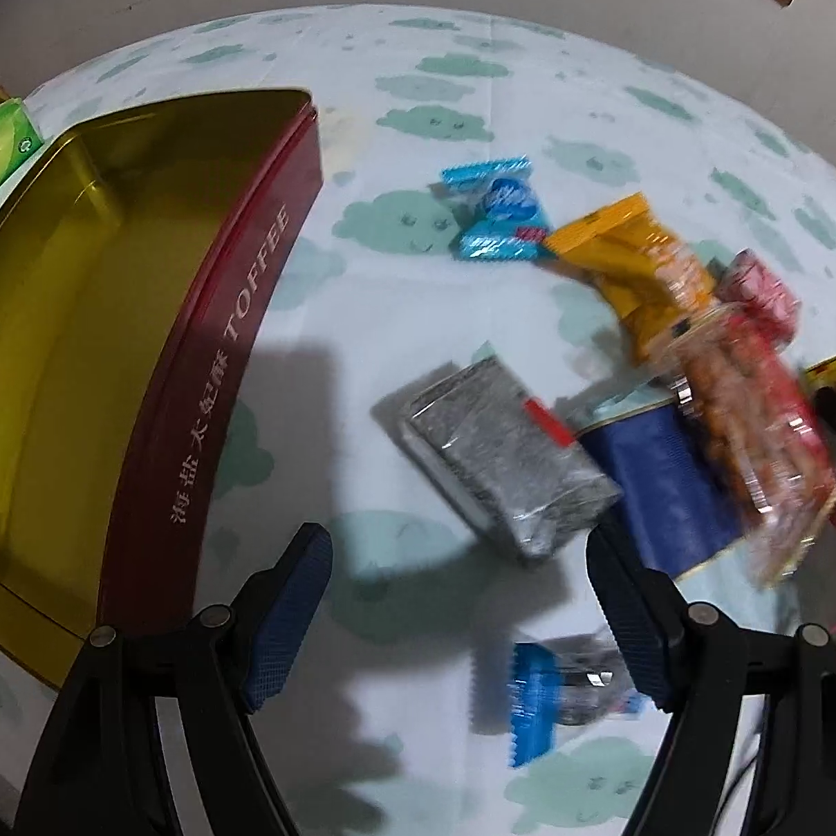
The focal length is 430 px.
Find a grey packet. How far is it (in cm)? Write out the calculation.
Location: (505, 460)
Edges: (435, 382), (571, 539)
Size in pixels = sqrt((571 - 435)^2 + (539 - 382)^2) = 208 px
True size: about 6.2 cm
Distance = focal length * true size / size in pixels = 430 * 6.2 / 208 = 12.8 cm
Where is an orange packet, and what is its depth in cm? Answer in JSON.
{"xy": [637, 274], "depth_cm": 15.6}
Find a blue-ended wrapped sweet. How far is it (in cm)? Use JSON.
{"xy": [560, 694], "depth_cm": 10.4}
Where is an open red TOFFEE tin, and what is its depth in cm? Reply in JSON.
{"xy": [214, 391], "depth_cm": 12.1}
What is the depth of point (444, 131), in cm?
20.6
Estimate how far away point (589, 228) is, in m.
0.168
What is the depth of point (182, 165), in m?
0.167
